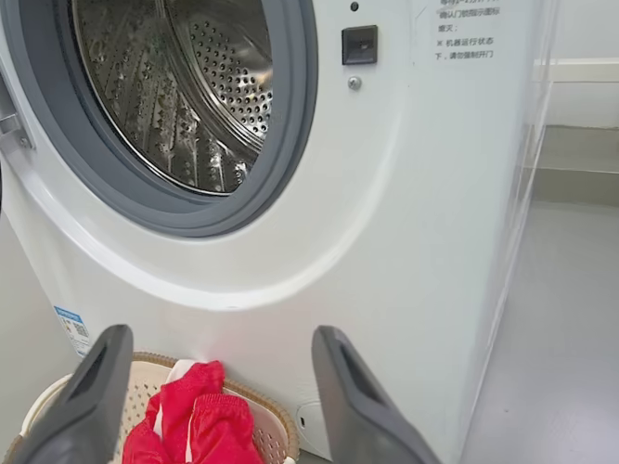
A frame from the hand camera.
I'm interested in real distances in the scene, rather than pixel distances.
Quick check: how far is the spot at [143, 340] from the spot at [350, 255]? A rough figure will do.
350 mm.
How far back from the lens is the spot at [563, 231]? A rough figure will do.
995 mm.
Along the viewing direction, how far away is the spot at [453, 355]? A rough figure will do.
384 mm.
